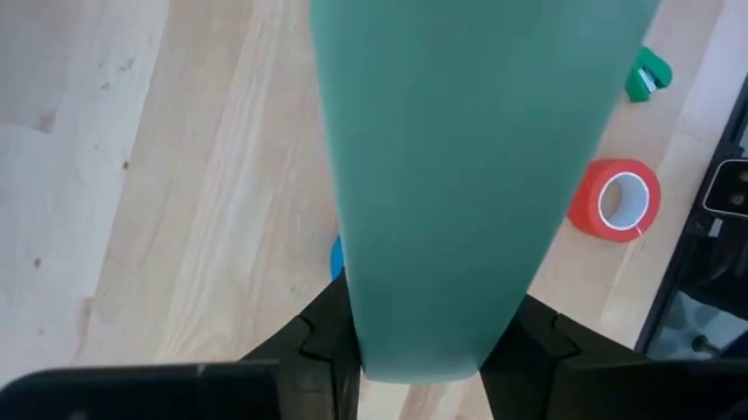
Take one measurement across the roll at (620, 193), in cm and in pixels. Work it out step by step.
True size: about 6.1 cm
Opposite edges: (600, 237), (636, 160)
Size in pixels = sqrt((636 - 600)^2 + (237 - 160)^2) = 85 px
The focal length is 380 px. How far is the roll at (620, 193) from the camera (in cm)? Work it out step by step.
Depth = focal length * true size / size in pixels = 380 * 6.1 / 85 = 27.3 cm
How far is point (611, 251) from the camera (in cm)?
30.5
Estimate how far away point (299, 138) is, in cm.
25.4
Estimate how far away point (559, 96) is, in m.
0.041
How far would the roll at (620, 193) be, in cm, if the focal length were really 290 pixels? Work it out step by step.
Depth = focal length * true size / size in pixels = 290 * 6.1 / 85 = 20.8 cm
